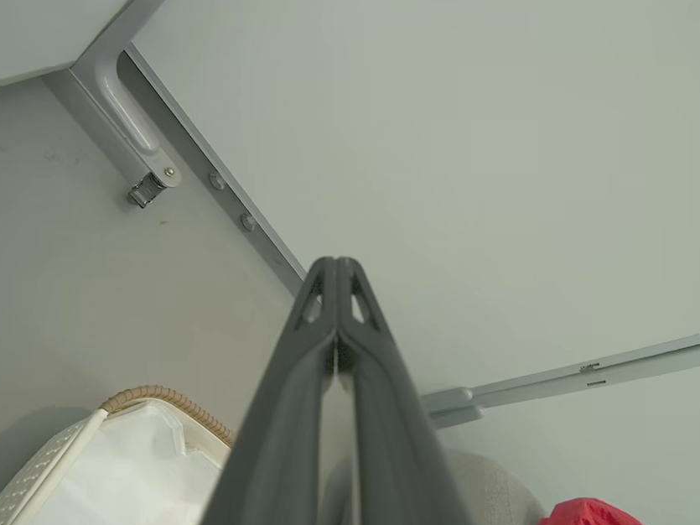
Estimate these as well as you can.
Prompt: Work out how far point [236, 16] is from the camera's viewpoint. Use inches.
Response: 21.8 in.

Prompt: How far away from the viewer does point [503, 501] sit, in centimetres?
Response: 61.1 cm.

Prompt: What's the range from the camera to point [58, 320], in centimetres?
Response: 45.9 cm.

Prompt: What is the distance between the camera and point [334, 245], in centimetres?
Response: 76.0 cm.

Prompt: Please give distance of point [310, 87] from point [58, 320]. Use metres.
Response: 0.461 m.

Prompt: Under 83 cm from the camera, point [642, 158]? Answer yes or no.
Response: Yes.

